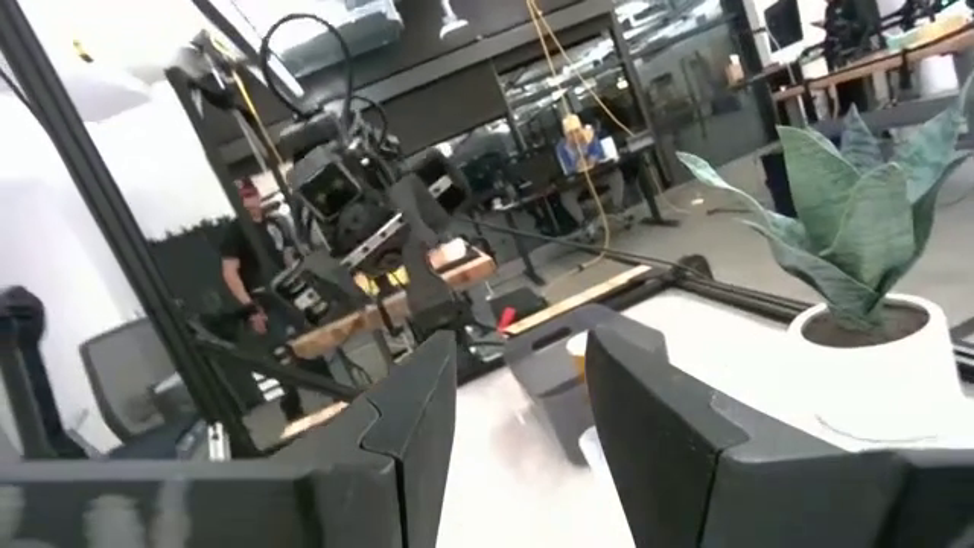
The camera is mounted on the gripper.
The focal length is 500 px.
Question: How far forward must the end effector still travel before its fingertips draw level with the white pot @ (884,395) (millimetres)? A rough figure will do. Answer in a sentence.
Answer: The white pot @ (884,395) lies ahead of the gripper tips, along the gripper axis, by 193 millimetres.

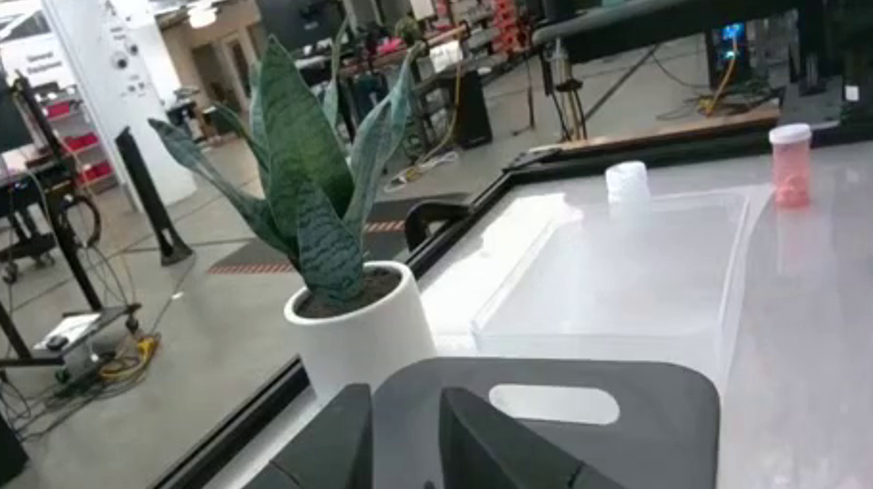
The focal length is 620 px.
Question: How far forward must the end effector still travel before its fingertips draw level with the pink bottle @ (791,137) (millimetres)? A rough figure will do. Answer in a sentence.
Answer: The pink bottle @ (791,137) lies ahead of the gripper tips, along the gripper axis, by 324 millimetres.

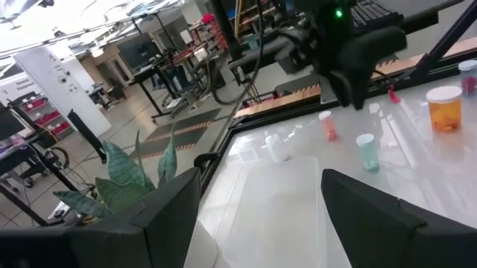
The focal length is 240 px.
Question: How far forward must the end effector still travel before its fingertips draw level with the pink bottle @ (325,117) (millimetres)? A rough figure will do. Answer in a sentence.
Answer: The pink bottle @ (325,117) lies ahead of the gripper tips, along the gripper axis, by 388 millimetres.

